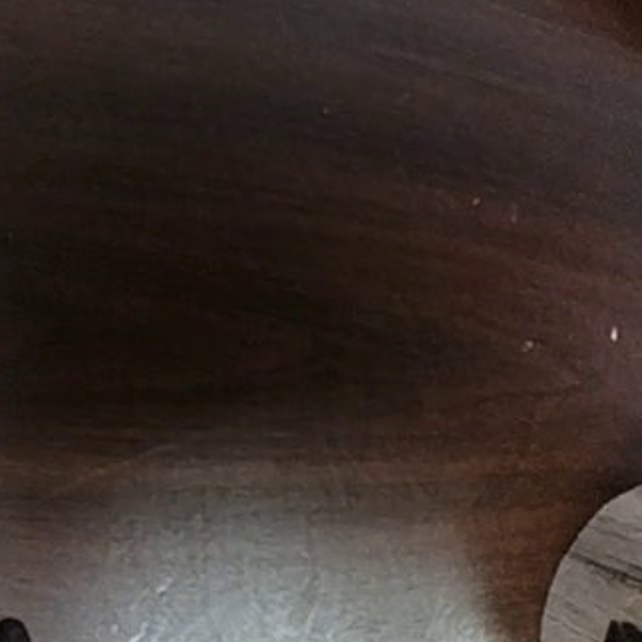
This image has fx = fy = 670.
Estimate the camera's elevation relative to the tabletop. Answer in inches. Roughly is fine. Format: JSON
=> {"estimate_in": 7}
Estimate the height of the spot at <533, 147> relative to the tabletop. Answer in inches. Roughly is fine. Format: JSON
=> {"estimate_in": 0}
